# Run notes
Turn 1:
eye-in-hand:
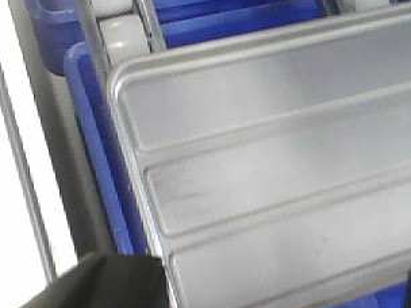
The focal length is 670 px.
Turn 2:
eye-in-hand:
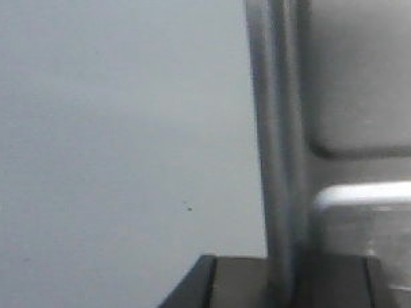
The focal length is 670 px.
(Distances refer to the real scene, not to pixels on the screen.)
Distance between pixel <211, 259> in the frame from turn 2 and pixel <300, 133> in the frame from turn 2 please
1 in

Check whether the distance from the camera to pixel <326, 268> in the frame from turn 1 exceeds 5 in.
yes

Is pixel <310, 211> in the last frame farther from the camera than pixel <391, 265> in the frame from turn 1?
no

